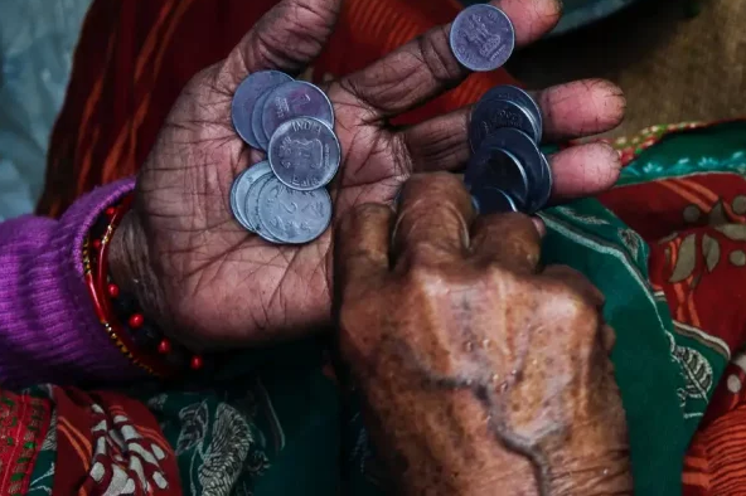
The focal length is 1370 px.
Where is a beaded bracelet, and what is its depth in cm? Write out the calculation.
Pixel: (125, 304)
Endpoints: (90, 228), (161, 377)
Apparent span = √((161 - 90)² + (377 - 228)²) = 165 px
Actual span ≈ 5.7 cm
Depth = focal length · actual span / apparent span = 1370 · 5.7 / 165 = 47.3 cm
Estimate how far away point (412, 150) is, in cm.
45.9
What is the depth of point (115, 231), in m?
0.476
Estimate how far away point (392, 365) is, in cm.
32.6
